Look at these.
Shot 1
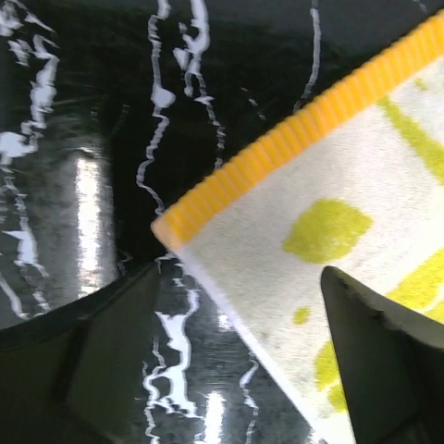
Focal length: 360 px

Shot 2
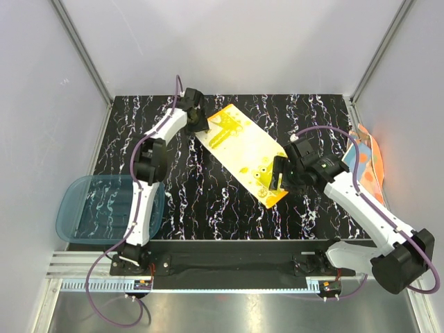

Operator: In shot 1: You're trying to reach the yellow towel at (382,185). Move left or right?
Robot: right
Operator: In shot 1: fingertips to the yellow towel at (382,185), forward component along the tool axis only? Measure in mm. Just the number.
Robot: 31
